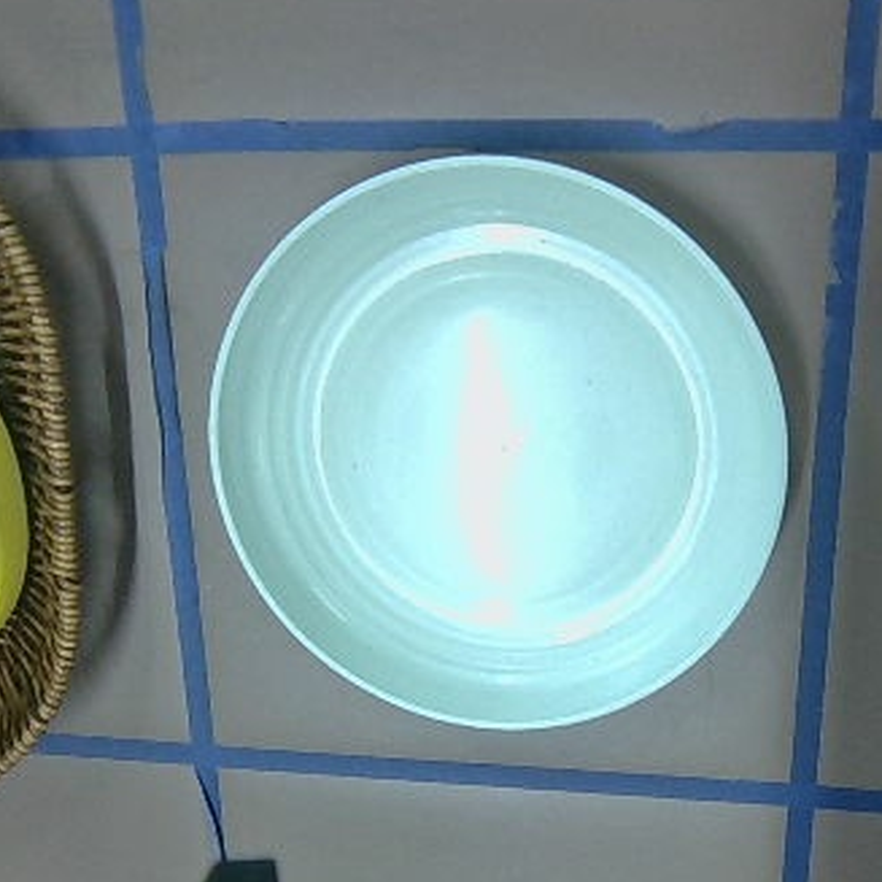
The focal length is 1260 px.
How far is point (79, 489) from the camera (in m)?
0.476
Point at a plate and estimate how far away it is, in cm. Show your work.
Pixel: (500, 416)
Endpoints: (211, 442), (783, 442)
Apparent size = 783 − 211 = 572 px
True size ≈ 19.5 cm
Distance from the camera = focal length × true size / apparent size = 1260 × 19.5 / 572 = 43.0 cm
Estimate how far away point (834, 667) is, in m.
0.457
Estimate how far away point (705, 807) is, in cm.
48.4
